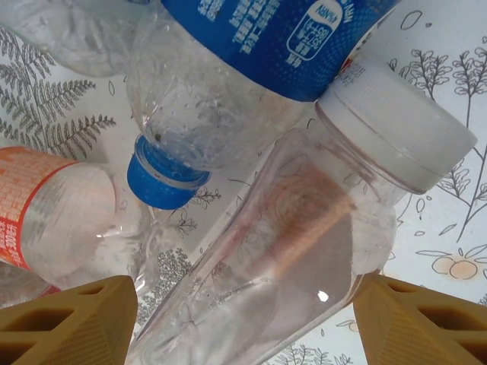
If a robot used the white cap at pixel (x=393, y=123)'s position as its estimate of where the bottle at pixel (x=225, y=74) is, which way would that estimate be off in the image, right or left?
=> right
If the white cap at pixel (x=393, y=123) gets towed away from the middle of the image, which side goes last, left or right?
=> left
